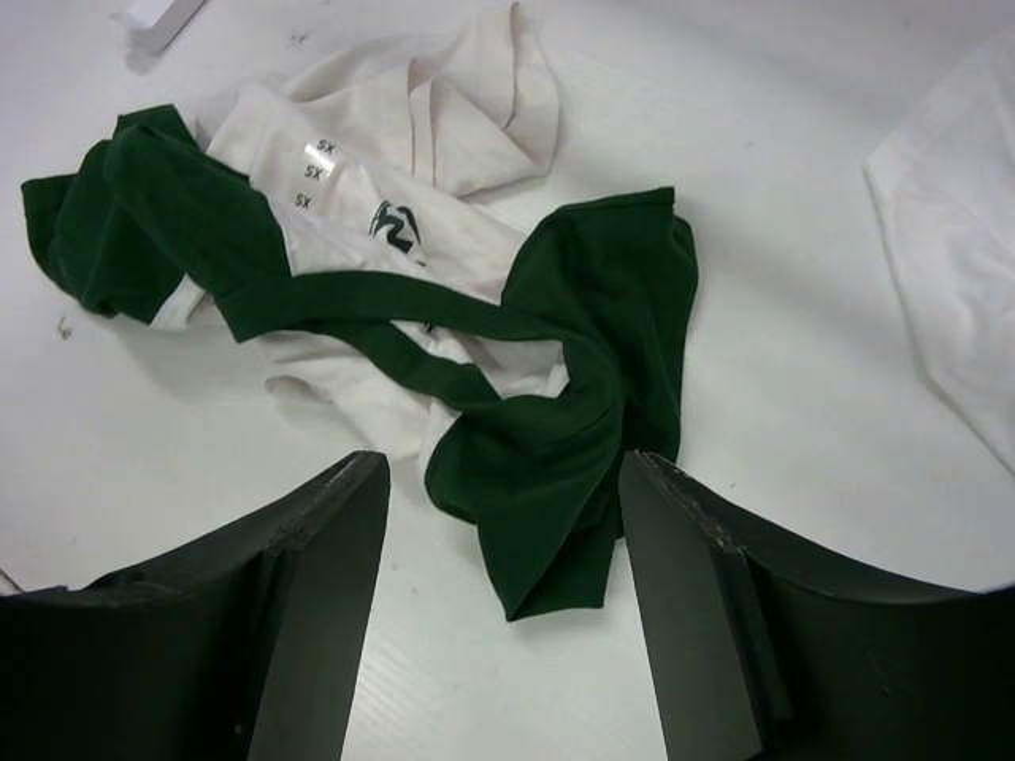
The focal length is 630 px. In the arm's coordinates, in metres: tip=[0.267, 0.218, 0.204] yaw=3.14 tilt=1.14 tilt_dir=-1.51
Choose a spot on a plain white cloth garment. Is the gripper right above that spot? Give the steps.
Plain white cloth garment: pixel (942, 173)
Going straight down, the gripper lands at: (552, 509)
Offset right in the picture ≈ 0.229 m
Offset up in the picture ≈ 0.194 m
Picture right, in the arm's axes = (cos(yaw), sin(yaw)) = (cos(3.14), sin(3.14)) = (-1.000, 0.002)
Picture up, in the arm's axes = (-sin(yaw), cos(yaw)) = (-0.002, -1.000)
Move = offset right × picture right + offset up × picture up = 0.229 × (-1.000, 0.002) + 0.194 × (-0.002, -1.000) = (-0.229, -0.194) m
Goal = tip + move = (0.267, 0.218) + (-0.229, -0.194) = (0.038, 0.024) m
Length of the move = √((-0.229)² + (-0.194)²) = 0.300 m
Lined up (within 0.02 m)? 0.300 ≥ 0.02, so no
